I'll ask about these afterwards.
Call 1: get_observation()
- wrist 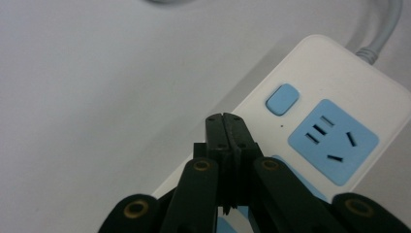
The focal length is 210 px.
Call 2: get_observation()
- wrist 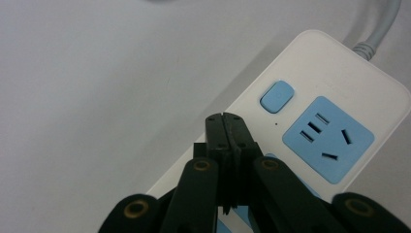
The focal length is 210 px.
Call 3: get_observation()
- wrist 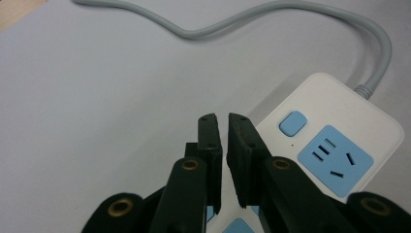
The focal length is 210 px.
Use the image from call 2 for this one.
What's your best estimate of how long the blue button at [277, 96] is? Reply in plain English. Tip to tip, the blue button at [277, 96] measures about 1.9 cm.
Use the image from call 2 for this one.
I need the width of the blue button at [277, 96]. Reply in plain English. The blue button at [277, 96] measures 1.2 cm across.
